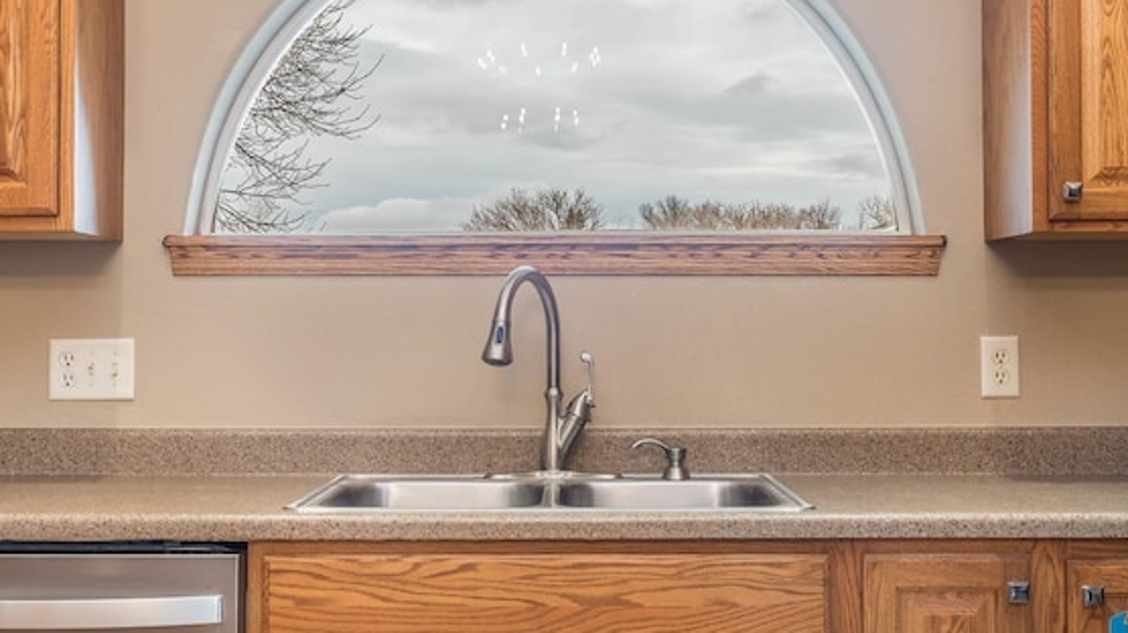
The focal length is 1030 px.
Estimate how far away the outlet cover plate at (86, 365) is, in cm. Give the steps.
Opposite edges: (49, 369), (135, 369)
Physical size: about 17.5 cm
Size in pixels = 135 - 49 = 86 px
Distance from the camera = focal length * physical size / size in pixels = 1030 * 17.5 / 86 = 209.6 cm
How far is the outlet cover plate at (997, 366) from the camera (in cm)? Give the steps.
Opposite edges: (999, 335), (999, 398)
Physical size: about 12.8 cm
Size in pixels = 398 - 335 = 63 px
Distance from the camera = focal length * physical size / size in pixels = 1030 * 12.8 / 63 = 209.3 cm
